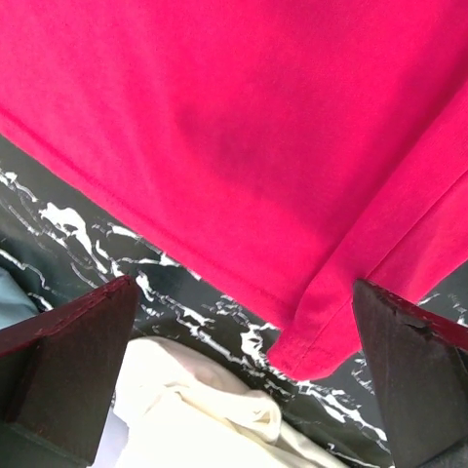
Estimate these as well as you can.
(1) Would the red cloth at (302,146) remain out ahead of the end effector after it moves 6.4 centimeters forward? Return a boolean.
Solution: false
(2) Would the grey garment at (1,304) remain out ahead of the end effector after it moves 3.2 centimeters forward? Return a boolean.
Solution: true
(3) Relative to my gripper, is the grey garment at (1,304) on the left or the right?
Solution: left
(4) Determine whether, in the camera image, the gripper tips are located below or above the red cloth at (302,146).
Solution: below
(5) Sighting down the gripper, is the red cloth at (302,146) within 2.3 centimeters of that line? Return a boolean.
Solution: false
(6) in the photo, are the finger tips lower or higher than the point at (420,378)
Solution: higher
